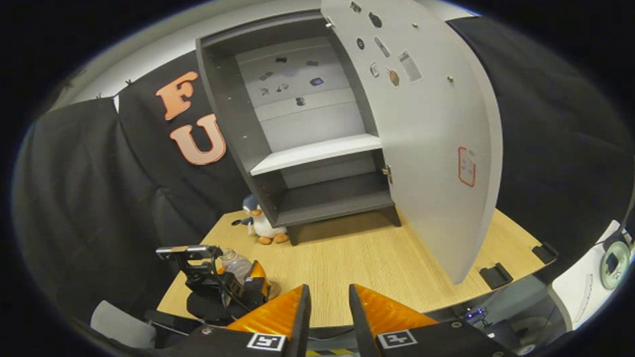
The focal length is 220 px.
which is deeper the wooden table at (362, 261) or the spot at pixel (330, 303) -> the wooden table at (362, 261)
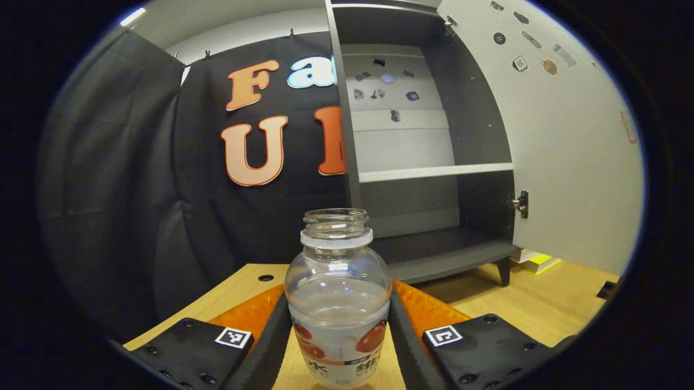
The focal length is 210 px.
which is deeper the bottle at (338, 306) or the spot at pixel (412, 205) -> the spot at pixel (412, 205)
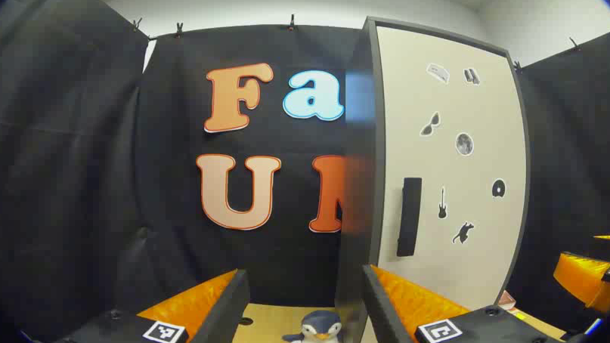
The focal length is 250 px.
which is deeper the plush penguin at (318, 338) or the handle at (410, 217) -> the plush penguin
